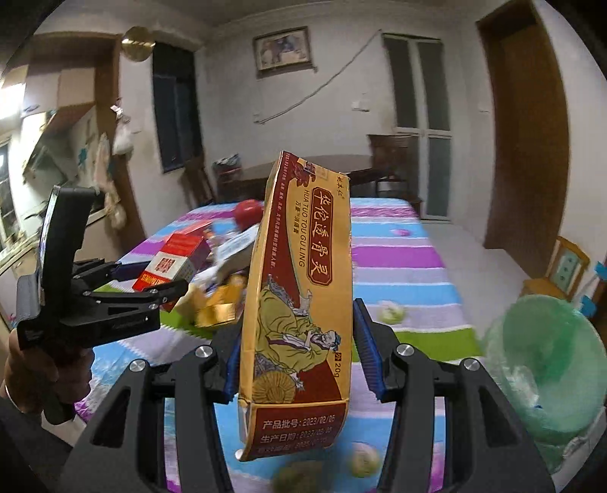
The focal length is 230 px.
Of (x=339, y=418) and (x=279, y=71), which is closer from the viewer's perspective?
(x=339, y=418)

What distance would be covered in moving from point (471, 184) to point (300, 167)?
8.117 ft

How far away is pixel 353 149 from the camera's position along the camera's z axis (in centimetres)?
210.6

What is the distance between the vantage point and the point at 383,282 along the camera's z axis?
13.06 inches

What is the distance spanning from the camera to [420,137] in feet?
6.40

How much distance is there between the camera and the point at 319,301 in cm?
10.3

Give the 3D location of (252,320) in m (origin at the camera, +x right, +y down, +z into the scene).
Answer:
(-0.021, 0.027, 0.087)

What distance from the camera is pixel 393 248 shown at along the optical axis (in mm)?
419

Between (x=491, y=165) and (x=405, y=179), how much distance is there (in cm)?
87.3

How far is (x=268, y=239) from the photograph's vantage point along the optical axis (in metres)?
0.10

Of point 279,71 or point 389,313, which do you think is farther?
point 279,71

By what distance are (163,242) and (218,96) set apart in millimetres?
2337

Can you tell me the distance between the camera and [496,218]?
4.929ft

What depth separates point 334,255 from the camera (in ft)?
0.39

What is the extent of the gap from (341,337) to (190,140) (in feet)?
8.45

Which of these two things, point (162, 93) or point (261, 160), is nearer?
point (162, 93)

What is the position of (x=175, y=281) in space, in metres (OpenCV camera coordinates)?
(-0.129, 0.030, 0.201)
